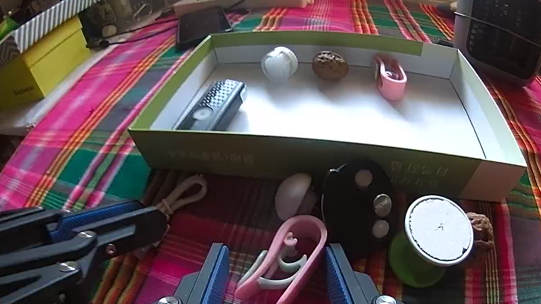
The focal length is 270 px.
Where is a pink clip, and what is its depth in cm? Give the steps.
Pixel: (303, 225)
Opposite edges: (267, 251), (306, 280)
Apparent size = √((306 − 267)² + (280 − 251)²) = 49 px
Actual size ≈ 2.1 cm
Depth = focal length × actual size ÷ apparent size = 270 × 2.1 ÷ 49 = 11.6 cm
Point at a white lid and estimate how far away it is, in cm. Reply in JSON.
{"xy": [439, 229], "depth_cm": 9.8}
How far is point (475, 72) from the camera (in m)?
0.162
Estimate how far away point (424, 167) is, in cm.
12.5
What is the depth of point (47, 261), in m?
0.072
